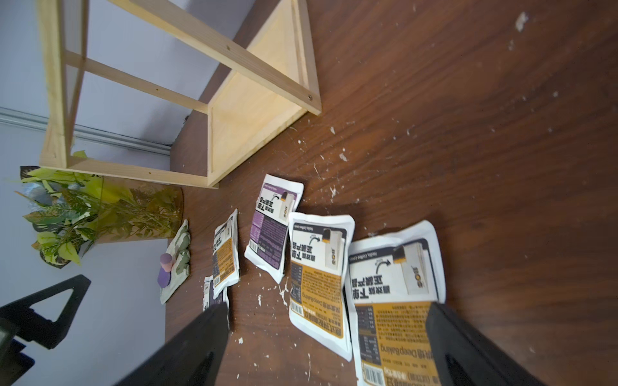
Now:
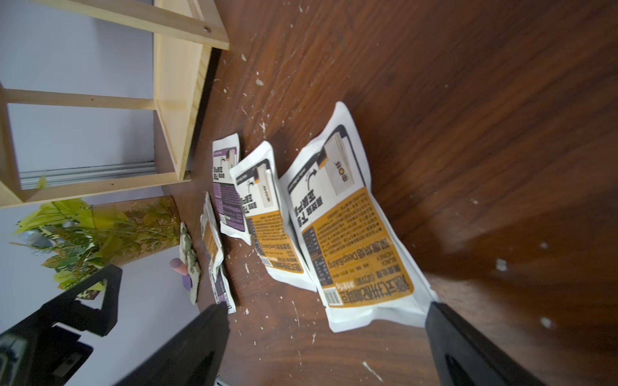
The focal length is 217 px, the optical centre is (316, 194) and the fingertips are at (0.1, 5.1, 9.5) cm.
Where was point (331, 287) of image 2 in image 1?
[376, 367]
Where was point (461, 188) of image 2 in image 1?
[519, 334]
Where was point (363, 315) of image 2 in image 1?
out of view
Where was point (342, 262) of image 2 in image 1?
[399, 352]
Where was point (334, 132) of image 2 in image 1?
[416, 241]
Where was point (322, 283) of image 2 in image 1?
[365, 359]
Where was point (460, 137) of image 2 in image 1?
[529, 297]
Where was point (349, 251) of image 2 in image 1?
[409, 346]
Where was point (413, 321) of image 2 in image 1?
out of view
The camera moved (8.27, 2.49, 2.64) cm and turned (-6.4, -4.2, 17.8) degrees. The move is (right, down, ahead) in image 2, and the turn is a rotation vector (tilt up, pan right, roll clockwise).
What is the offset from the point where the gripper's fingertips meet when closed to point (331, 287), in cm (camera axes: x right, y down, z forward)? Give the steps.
In image 1: (376, 367)
Lens distortion: small
Without the rotation = (376, 367) rotated by (6.4, 4.2, -17.8) degrees = (433, 308)
Shift in x = 433 - 331 = 102 px
Pixels from centre = 433 - 316 = 117 px
Depth = (focal length * move right - pixels from centre * move ahead) / shift = (217 * 8.27 - 117 * 2.64) / 102 = (1794.59 - 308.88) / 102 = 1485.71 / 102 = 14.6 cm
Right of the camera: about 1.0 cm
Down from the camera: about 5.8 cm
Offset = (right, down, depth) - fingertips = (1.0, 5.8, 14.6) - (0.1, 5.1, 9.5) = (0.9, 0.7, 5.1) cm
Between the fingers? no
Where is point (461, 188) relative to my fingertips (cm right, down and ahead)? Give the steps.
In image 1: (519, 334)
Lens distortion: small
Without the rotation = (519, 334) rotated by (6.4, 4.2, -17.8) degrees = (571, 241)
Shift in x = 571 - 461 = 110 px
Pixels from centre = 571 - 316 = 255 px
Depth = (focal length * move right - pixels from centre * move ahead) / shift = (217 * 8.27 - 255 * 2.64) / 110 = (1794.59 - 673.2) / 110 = 1121.39 / 110 = 10.2 cm
Right of the camera = (x - centre x) * depth / focal length = (461 - 316) * 10.2 / 217 = 6.8 cm
Down from the camera = (y - centre y) * depth / focal length = (188 - 194) * 10.2 / 217 = -0.3 cm
Offset = (right, down, depth) - fingertips = (6.8, -0.3, 10.2) - (0.1, 5.1, 9.5) = (6.7, -5.4, 0.7) cm
Between the fingers? no
